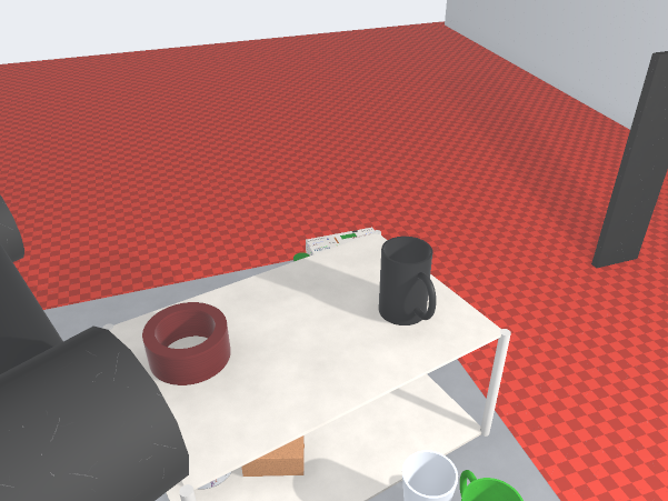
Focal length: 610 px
| the mug @ column 489, row 500 depth from viewpoint | 804 millimetres |
| pixel column 434, row 478 to the mug @ column 489, row 500 dist | 77 millimetres |
| point-to-point distance pixel column 20, row 301–the cup @ column 428, row 481 | 641 millimetres |
| Distance (pixel column 219, row 334, pixel column 323, row 446) | 287 millimetres |
